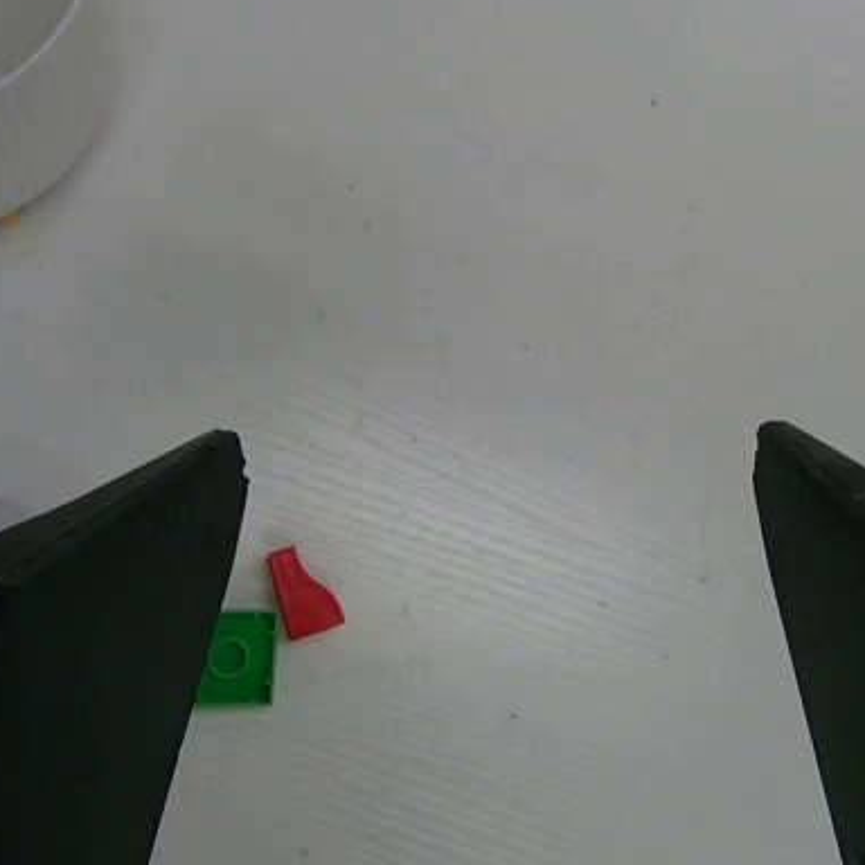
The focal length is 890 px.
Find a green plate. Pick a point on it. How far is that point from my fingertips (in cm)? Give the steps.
Where the fingertips would meet: pixel (498, 446), depth: about 14.9 cm
Green plate: pixel (233, 658), depth: about 30.2 cm
Forward = object depth - fingertip depth = 30.2 - 14.9 = 15.3 cm
Right of the fingertips: about -9.6 cm
Down from the fingertips: about 9.3 cm
Straight-line distance = sqrt(forward^2 + right^2 + down^2) = sqrt(15.3^2 + (-9.6)^2 + 9.3^2) = 20.3 cm
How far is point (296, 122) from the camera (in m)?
0.39
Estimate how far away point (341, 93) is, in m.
0.40
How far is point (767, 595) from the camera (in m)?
0.38
